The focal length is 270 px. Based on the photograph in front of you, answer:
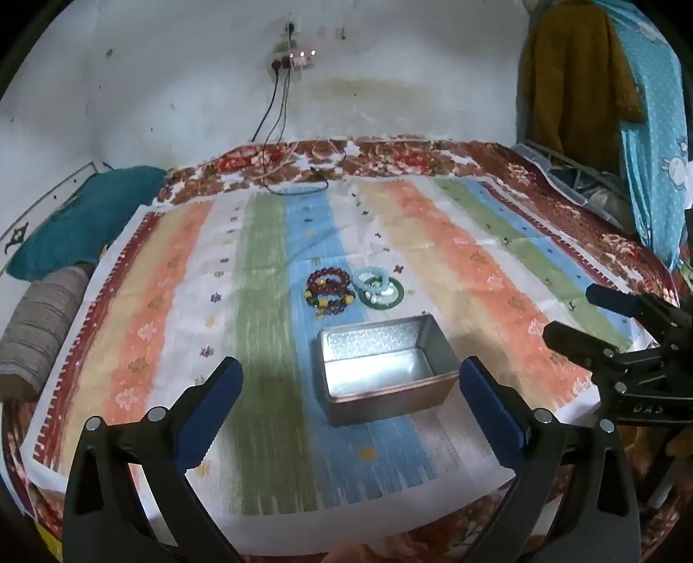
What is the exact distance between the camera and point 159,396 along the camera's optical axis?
264 millimetres

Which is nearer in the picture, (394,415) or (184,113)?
(394,415)

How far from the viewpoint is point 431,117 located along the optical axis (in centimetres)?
98.3

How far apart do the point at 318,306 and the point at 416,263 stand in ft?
0.68

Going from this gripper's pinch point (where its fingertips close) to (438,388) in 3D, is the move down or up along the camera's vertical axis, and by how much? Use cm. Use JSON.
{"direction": "down", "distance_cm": 7.4}

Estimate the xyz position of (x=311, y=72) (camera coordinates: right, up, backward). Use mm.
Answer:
(-154, 824, -776)

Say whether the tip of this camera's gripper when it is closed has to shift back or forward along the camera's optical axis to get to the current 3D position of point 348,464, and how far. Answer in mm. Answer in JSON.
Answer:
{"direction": "forward", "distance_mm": 95}

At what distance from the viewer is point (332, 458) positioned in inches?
9.12

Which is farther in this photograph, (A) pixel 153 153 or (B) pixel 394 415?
(A) pixel 153 153

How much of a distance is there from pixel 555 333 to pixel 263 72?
1135mm

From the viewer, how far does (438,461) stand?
221 millimetres

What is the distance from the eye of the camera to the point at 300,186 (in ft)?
2.54

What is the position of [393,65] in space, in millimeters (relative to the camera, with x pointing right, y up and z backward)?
(173, 903, -804)

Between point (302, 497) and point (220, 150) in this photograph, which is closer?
point (302, 497)

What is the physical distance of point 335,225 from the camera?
59.9cm

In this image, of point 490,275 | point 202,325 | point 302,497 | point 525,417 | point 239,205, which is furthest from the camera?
point 239,205

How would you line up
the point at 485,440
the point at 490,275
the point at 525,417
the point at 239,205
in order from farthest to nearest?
the point at 239,205, the point at 490,275, the point at 485,440, the point at 525,417

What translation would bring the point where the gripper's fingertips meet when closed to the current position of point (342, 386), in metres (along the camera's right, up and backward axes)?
(-0.010, -0.086, -0.176)

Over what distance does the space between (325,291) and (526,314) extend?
0.36 meters

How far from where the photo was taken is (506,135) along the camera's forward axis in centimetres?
107.3

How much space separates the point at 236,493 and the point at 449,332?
0.35 meters

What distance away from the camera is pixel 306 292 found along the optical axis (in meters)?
0.43

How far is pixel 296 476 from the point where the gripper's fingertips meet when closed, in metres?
0.18

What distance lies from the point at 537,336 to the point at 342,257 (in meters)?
0.38

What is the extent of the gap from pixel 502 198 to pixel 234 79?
3.644 ft

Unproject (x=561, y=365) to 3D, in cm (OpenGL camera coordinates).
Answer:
(33.1, -12.6, -30.8)

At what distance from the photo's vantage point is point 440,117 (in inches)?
38.81
